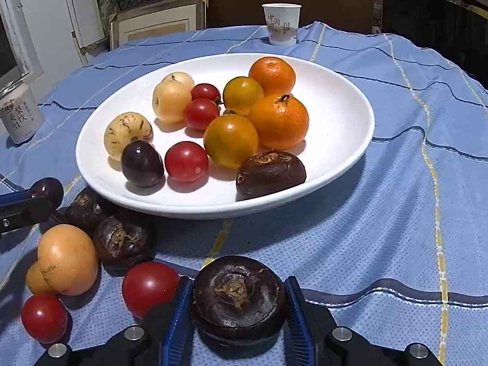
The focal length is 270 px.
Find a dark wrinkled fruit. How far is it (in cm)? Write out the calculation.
Position in the image: (241, 303)
Edges: (193, 300), (286, 300)
Apparent size = 286 - 193 = 93 px
Physical size ≈ 3.9 cm
Depth = focal length * physical size / apparent size = 270 * 3.9 / 93 = 11.3 cm
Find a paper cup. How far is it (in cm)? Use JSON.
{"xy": [281, 18], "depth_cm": 38.3}
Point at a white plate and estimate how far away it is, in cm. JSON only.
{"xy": [341, 118], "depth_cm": 21.0}
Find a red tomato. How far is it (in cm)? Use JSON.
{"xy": [150, 283], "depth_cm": 11.9}
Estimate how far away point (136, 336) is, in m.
0.074
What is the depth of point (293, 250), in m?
0.152
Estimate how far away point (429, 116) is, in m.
0.229
